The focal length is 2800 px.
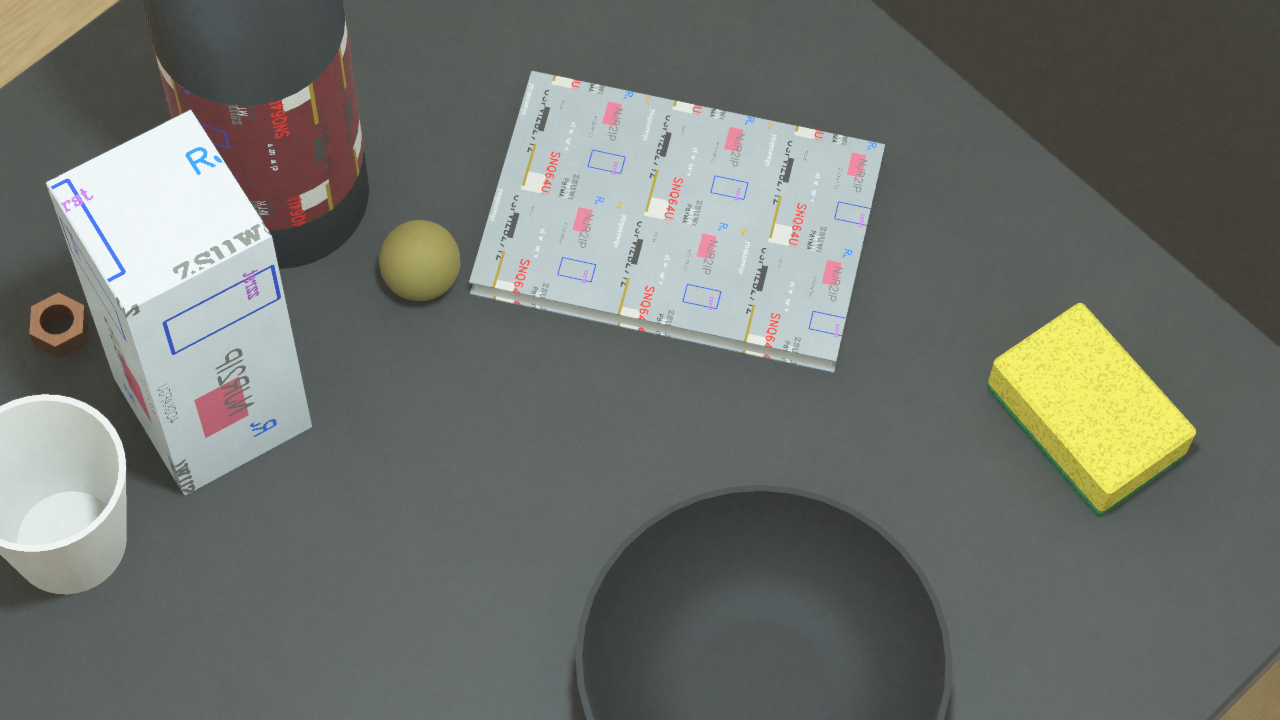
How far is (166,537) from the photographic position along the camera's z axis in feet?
4.357

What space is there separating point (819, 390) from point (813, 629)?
0.126 metres

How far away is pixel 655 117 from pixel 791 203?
84mm

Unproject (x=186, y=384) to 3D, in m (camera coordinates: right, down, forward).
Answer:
(-0.202, 0.011, 1.246)

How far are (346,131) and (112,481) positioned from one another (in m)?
0.197

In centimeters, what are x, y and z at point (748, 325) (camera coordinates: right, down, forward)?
(5.3, -1.7, 136.8)

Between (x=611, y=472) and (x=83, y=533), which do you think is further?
(x=611, y=472)

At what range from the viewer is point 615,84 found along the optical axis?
1.443 meters

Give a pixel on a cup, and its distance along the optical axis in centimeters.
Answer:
(61,493), 133.3 centimeters

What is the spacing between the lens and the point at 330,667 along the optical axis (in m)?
1.300

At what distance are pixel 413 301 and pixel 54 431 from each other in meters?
0.194

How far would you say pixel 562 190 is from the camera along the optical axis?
4.592ft

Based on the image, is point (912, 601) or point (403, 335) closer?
point (912, 601)

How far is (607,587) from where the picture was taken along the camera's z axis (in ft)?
4.200

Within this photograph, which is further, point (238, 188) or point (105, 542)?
point (105, 542)

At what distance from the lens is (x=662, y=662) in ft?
4.262

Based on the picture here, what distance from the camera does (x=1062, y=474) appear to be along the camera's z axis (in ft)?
4.416

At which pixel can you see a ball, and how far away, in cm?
(419, 260), 135.3 cm

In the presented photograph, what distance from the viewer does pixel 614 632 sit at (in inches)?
50.66
